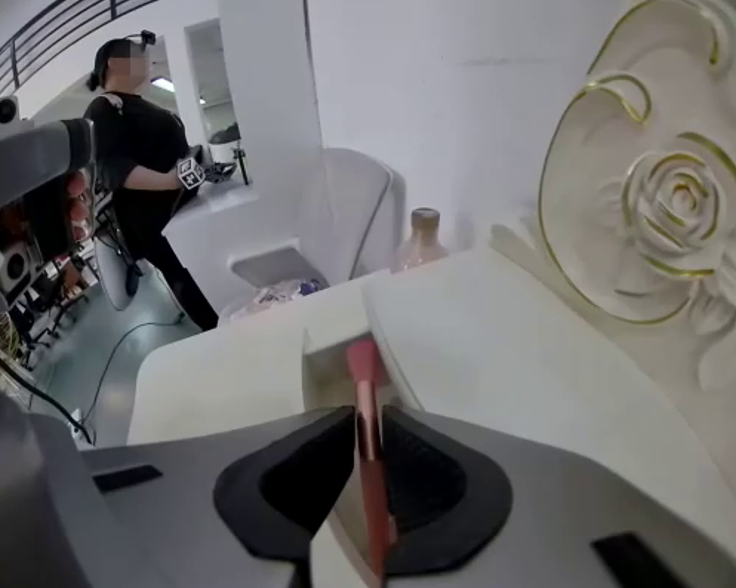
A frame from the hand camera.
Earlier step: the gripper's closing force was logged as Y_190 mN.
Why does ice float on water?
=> Ice floats because it is less dense than liquid water.
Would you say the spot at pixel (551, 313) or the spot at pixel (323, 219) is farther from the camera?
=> That's the spot at pixel (323, 219).
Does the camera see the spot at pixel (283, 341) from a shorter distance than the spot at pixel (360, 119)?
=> Yes.
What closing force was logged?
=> The logged closing force was Y_190 mN.
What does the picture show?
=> A gripper holds a pink makeup brush over an opening in a white surface, while a person in black stands in the background.
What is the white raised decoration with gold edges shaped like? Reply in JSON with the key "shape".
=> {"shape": "rose"}
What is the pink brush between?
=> The gripper's black jaws
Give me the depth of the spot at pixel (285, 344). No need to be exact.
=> 24 cm, roughly.
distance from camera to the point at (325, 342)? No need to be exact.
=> Its depth is about 15 cm.
